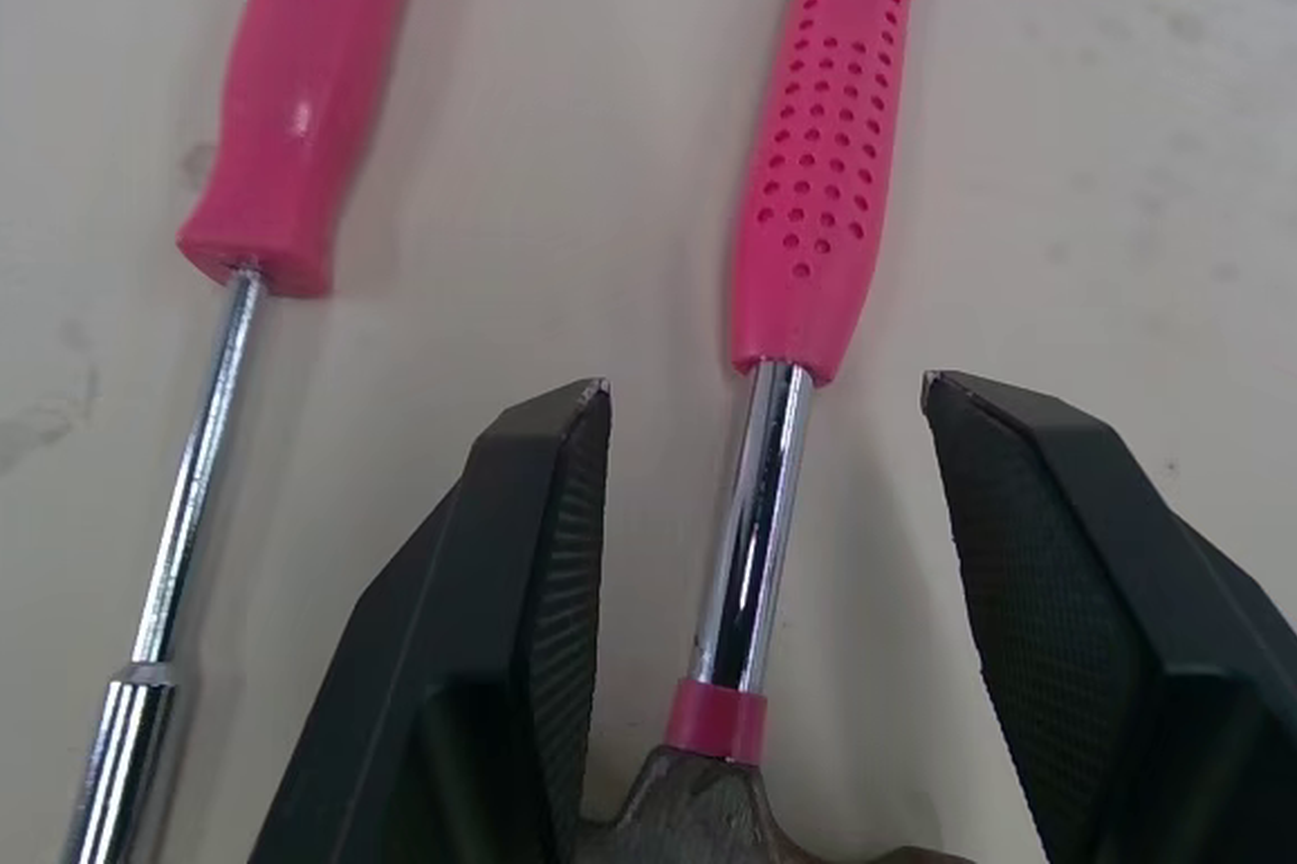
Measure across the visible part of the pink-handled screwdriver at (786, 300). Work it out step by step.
Physical span: about 1.9 cm
Edge pixels: (731, 291), (860, 312)
Span in pixels = sqrt((860 - 731)^2 + (312 - 291)^2) = 131 px
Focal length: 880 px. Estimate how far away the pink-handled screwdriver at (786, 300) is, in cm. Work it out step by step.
Depth = focal length * physical span / span in pixels = 880 * 1.9 / 131 = 12.8 cm
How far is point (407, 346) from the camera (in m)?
0.129
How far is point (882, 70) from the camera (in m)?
0.140
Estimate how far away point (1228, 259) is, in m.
0.140
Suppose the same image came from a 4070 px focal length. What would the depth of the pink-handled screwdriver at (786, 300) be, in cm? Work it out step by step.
Depth = focal length * physical span / span in pixels = 4070 * 1.9 / 131 = 59.0 cm
